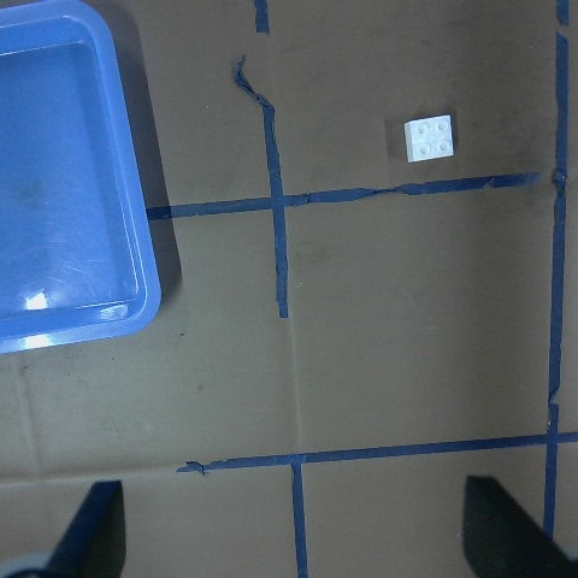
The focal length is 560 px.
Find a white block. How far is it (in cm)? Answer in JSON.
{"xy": [428, 135], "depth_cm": 44.4}
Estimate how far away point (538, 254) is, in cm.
48.3
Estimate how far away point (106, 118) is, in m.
0.46
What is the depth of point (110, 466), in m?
0.53
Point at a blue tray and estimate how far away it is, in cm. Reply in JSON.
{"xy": [7, 240], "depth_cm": 48.6}
